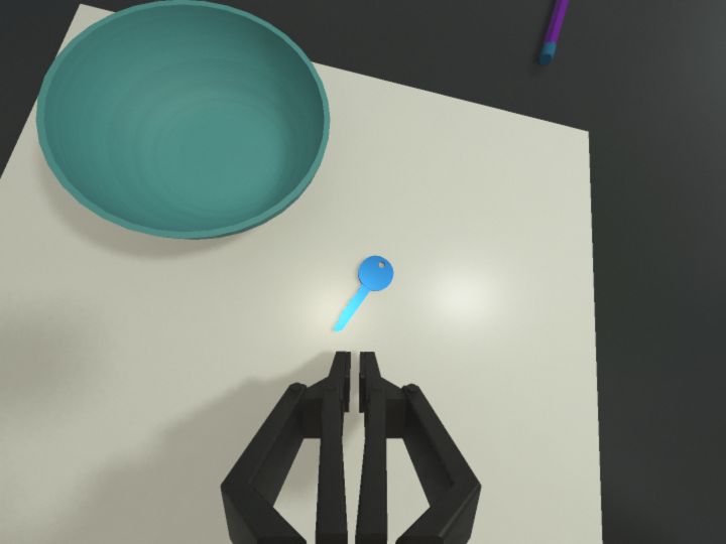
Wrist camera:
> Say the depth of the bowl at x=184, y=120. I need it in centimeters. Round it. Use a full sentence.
The camera sees the bowl at x=184, y=120 at a depth of 16 cm.
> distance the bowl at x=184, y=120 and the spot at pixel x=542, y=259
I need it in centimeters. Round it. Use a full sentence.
From the bowl at x=184, y=120 to the spot at pixel x=542, y=259 it is 25 cm.
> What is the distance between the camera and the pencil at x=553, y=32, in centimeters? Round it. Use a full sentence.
From the viewpoint of this photo, the pencil at x=553, y=32 is 21 cm away.
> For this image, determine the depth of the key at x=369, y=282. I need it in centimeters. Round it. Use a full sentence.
The distance from the camera to the key at x=369, y=282 is 16 cm.
